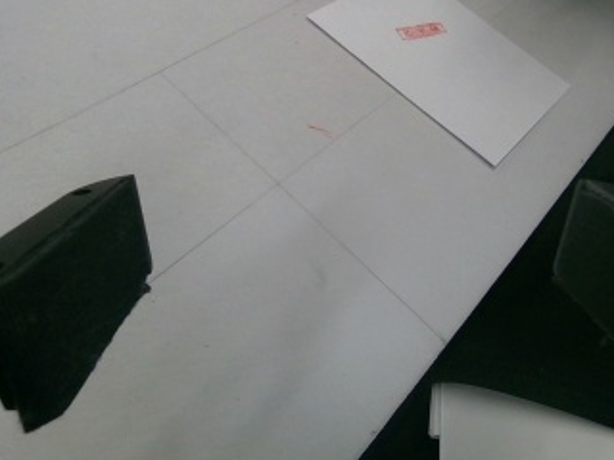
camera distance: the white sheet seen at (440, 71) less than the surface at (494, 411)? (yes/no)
no
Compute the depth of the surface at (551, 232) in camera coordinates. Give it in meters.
roughly 0.231 m
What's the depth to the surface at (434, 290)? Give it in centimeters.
roughly 19.2 cm
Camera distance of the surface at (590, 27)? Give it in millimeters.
roughly 303 mm
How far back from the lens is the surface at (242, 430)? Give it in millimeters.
roughly 156 mm
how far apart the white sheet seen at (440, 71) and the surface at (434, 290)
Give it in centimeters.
roughly 14.5 cm
